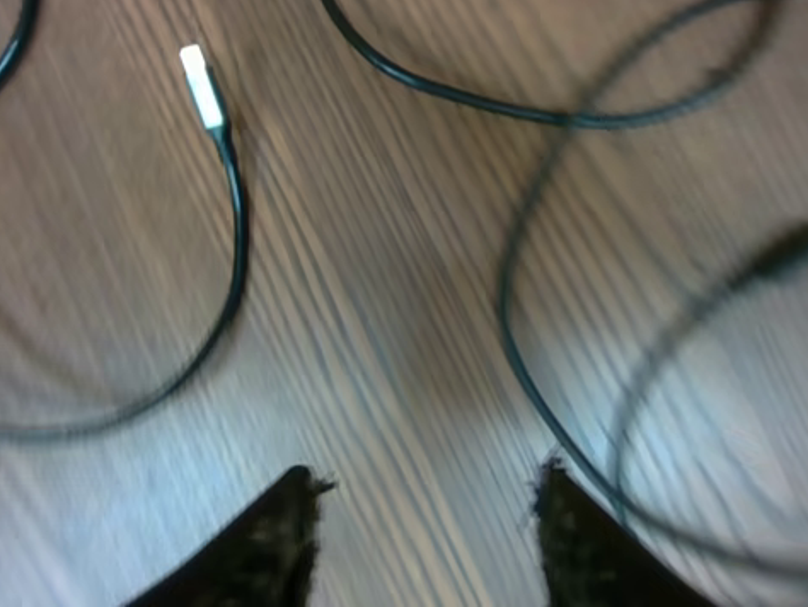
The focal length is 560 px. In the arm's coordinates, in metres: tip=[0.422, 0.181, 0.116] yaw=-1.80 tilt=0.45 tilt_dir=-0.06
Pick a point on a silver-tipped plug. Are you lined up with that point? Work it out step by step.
Silver-tipped plug: pixel (198, 72)
Where the gripper would land: (456, 382)
Offset right in the picture ≈ -0.096 m
Offset up in the picture ≈ 0.117 m
Picture right, in the arm's axes = (cos(yaw), sin(yaw)) = (cos(-1.80), sin(-1.80)) = (-0.227, -0.974)
Picture up, in the arm's axes = (-sin(yaw), cos(yaw)) = (0.974, -0.227)
Move = offset right · picture right + offset up · picture up = -0.096 · (-0.227, -0.974) + 0.117 · (0.974, -0.227) = (0.136, 0.067) m
Target = tip + move = (0.422, 0.181) + (0.136, 0.067) = (0.558, 0.248) m
Length of the move = √(0.136² + 0.067²) = 0.152 m
Lined up (within 0.02 m)? 0.152 ≥ 0.02, so no
